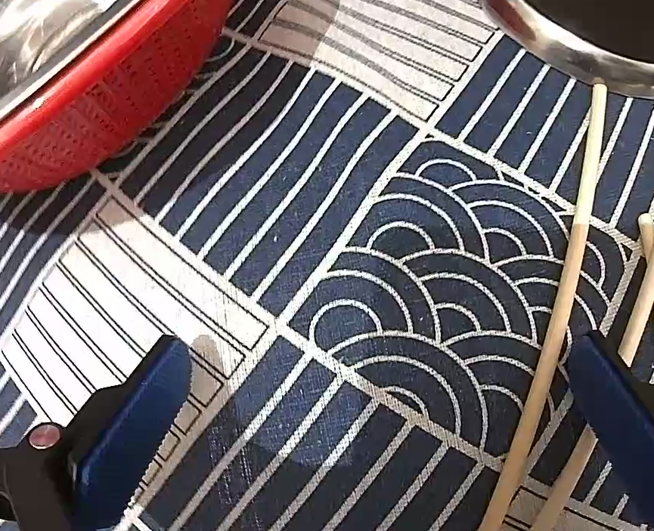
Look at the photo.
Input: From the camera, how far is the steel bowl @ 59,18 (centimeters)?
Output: 16.1 centimeters
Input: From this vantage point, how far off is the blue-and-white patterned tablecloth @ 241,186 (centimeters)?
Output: 14.0 centimeters
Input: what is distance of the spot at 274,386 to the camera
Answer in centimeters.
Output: 12.1 centimeters
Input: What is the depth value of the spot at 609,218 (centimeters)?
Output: 12.0 centimeters
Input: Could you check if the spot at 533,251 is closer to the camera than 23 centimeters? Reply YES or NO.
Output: YES
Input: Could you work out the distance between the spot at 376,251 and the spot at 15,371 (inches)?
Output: 5.1 inches
